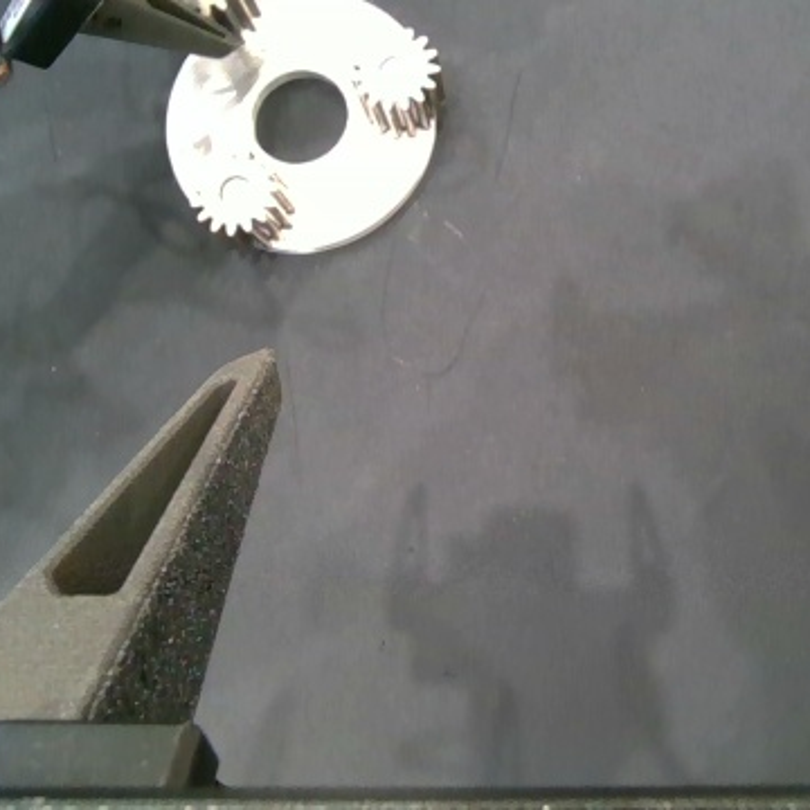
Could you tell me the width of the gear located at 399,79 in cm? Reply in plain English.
Edge to edge, the gear located at 399,79 spans 4.1 cm.

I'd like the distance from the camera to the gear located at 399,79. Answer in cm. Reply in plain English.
The distance from the camera to the gear located at 399,79 is 35.4 cm.

